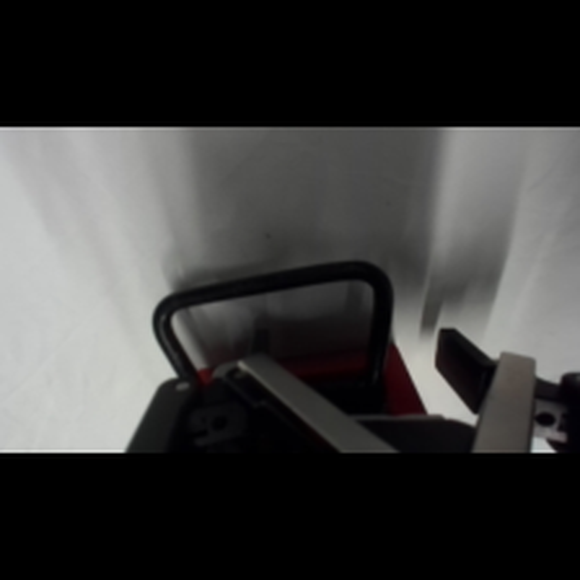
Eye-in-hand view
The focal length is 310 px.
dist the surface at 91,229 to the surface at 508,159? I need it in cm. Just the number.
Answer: 18.5
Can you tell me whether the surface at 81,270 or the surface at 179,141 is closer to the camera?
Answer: surface at 179,141
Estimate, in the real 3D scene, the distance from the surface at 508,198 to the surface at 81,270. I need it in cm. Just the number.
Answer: 20.3
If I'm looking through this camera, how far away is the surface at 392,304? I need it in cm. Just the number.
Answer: 13.9
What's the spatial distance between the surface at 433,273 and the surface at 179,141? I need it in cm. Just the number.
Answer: 13.0
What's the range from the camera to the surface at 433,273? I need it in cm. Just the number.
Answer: 15.4
